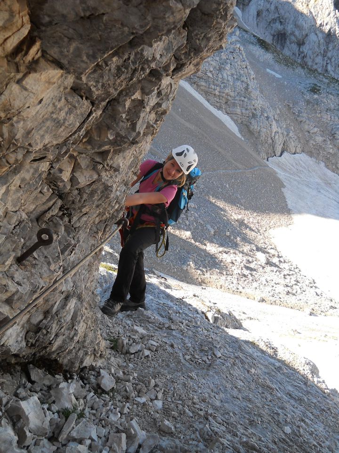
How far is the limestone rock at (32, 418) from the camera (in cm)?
381.6
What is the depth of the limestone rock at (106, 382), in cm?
514.5
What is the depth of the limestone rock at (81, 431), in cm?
412.1
